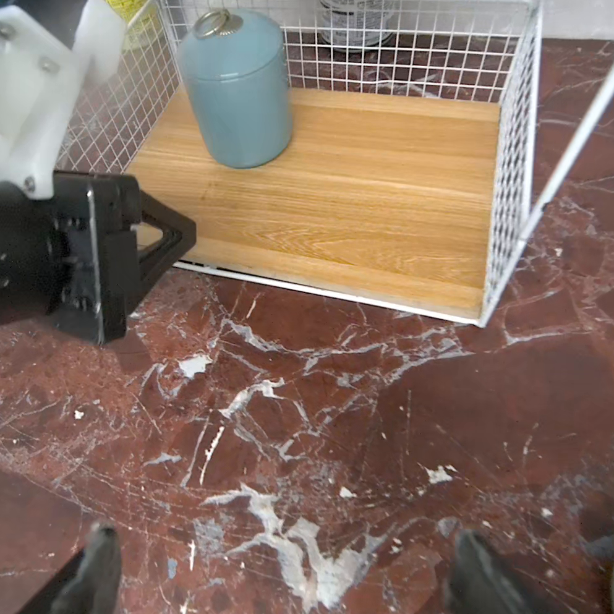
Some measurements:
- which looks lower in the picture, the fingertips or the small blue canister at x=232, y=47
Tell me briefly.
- The fingertips are lower in the picture.
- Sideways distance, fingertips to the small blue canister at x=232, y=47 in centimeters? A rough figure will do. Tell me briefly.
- Probably 4 cm left.
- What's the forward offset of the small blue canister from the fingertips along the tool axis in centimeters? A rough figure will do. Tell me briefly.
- Something like 25 cm.
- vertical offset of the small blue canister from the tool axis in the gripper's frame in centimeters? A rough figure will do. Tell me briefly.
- 11 cm up relative to the gripper axis.
